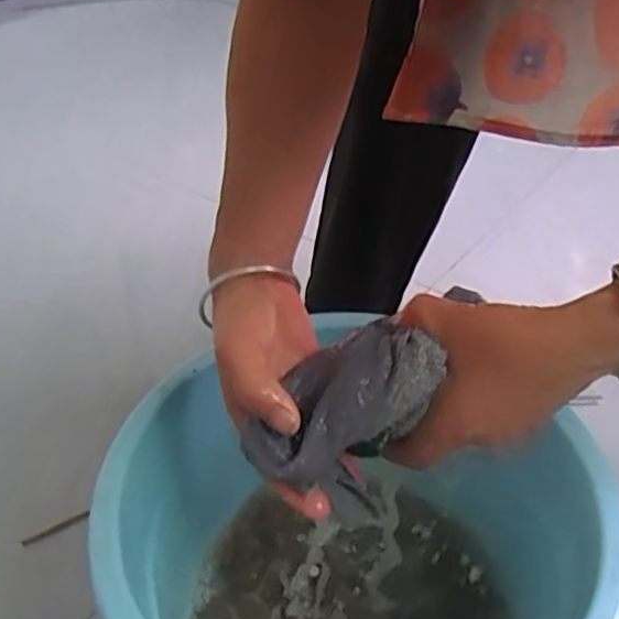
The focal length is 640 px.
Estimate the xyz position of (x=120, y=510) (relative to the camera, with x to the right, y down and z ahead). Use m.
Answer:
(-0.115, 0.123, 0.385)

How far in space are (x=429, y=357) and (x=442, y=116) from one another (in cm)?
25.9

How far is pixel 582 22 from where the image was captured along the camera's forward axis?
49.1 cm

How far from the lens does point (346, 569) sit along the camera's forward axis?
52.9cm

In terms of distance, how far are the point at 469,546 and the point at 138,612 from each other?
0.26 meters

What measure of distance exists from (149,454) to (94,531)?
2.87 inches

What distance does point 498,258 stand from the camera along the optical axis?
1194 mm

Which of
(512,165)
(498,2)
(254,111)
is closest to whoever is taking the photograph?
(254,111)

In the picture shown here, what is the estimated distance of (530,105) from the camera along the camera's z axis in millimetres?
508

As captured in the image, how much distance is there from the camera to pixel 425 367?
1.126ft

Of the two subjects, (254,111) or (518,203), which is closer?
(254,111)

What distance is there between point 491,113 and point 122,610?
44.2 cm

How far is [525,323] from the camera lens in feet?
1.09

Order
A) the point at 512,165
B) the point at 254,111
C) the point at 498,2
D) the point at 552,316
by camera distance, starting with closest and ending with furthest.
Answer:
the point at 552,316 → the point at 254,111 → the point at 498,2 → the point at 512,165

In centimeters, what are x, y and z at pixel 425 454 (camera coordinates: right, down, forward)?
(6.6, 8.3, 36.4)

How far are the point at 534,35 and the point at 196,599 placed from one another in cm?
52.3

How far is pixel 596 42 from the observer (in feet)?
1.61

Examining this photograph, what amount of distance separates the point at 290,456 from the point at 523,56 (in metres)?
0.36

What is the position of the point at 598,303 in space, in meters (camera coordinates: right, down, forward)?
(0.140, -0.003, 0.311)

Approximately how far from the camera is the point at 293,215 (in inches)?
16.17

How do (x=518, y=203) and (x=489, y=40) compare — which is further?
(x=518, y=203)

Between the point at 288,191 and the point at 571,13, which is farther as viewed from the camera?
the point at 571,13

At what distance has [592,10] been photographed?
488 mm
